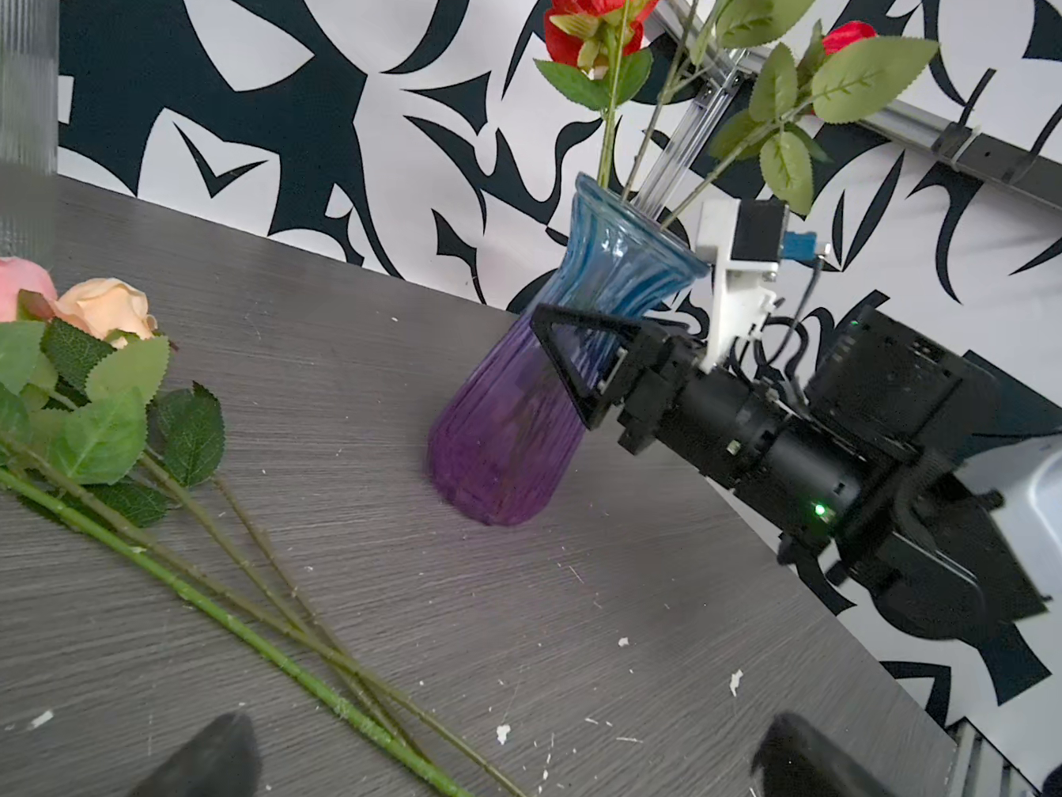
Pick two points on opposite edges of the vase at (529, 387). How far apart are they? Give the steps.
Physical size ≈ 22.0 cm
Endpoints: (451, 503), (645, 219)
Size in the image = √((645 − 451)² + (503 − 219)²) = 344 px
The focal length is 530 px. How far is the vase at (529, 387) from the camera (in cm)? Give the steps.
Depth = focal length × physical size ÷ size in the image = 530 × 22.0 ÷ 344 = 33.9 cm
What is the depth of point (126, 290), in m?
0.308
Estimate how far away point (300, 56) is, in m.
0.518
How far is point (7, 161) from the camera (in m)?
0.303
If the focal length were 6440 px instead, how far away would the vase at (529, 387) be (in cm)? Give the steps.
Depth = focal length × physical size ÷ size in the image = 6440 × 22.0 ÷ 344 = 411.9 cm
